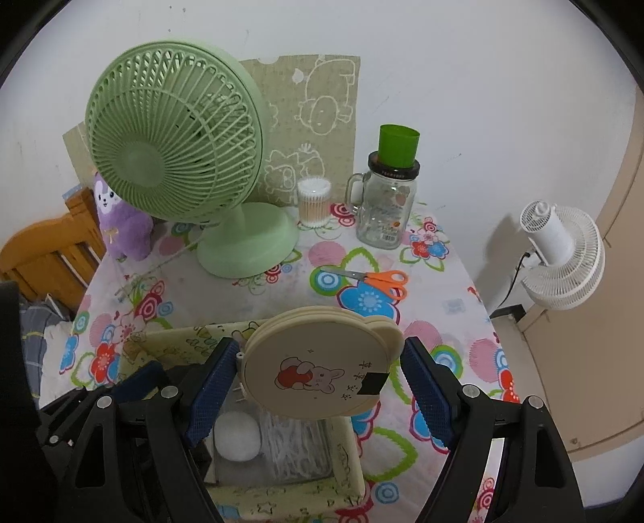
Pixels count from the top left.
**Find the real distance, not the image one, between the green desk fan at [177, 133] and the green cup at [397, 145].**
approx. 24.3 centimeters

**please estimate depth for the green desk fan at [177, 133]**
approx. 14.7 centimeters

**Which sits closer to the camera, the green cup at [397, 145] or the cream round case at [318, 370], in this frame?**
the cream round case

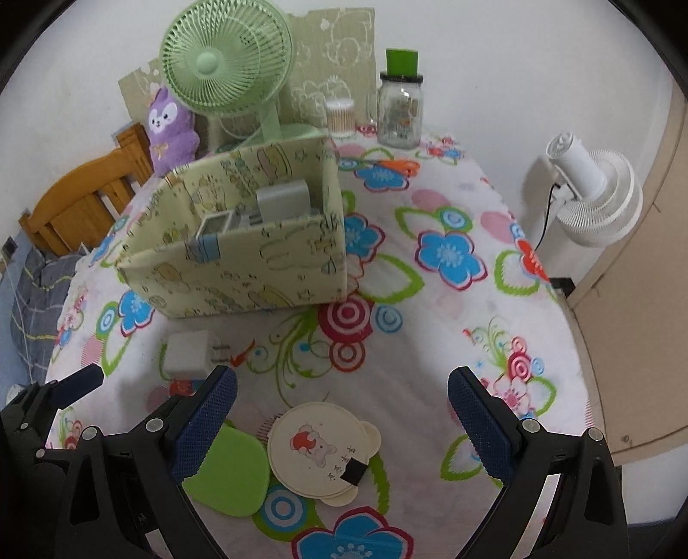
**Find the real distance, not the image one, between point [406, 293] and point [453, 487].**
approx. 17.4 centimeters

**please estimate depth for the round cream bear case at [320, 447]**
approx. 16.4 centimeters

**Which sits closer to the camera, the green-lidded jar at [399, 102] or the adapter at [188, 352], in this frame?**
the adapter

